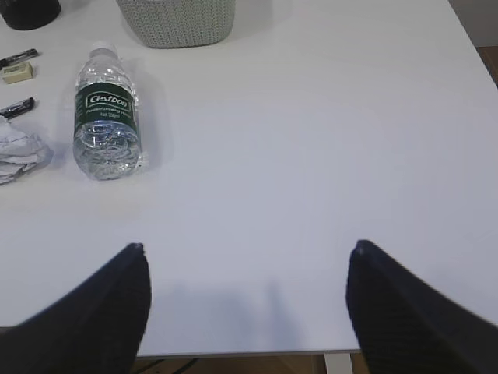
<question>Distance the end effector must still advance to come level with the bottle at (105, 111)? Roughly is fine. Tell me briefly.</question>
<answer>0.26 metres from the fingertips.</answer>
<question>Left or right of the gripper: the bottle at (105, 111)? Tell me briefly.</question>
<answer>Left, that's it.</answer>
